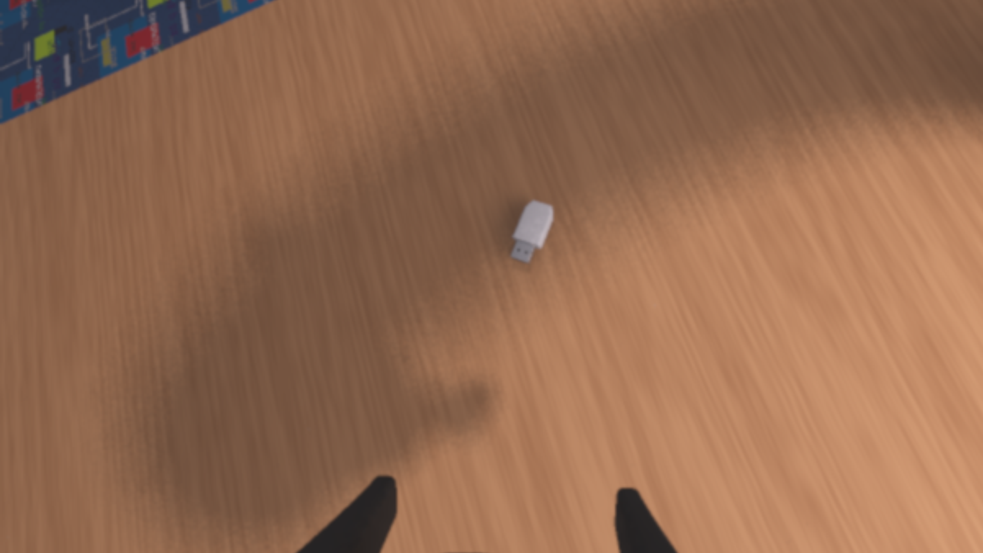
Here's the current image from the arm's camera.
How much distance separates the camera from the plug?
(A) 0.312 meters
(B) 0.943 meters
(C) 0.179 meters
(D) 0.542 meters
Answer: A
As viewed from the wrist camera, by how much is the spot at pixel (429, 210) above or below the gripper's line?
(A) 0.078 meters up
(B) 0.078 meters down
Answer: A
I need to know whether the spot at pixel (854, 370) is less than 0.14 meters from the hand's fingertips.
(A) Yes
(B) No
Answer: B
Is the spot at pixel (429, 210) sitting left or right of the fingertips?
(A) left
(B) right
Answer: A
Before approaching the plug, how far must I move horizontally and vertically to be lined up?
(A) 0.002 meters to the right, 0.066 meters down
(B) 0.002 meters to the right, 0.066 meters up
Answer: B
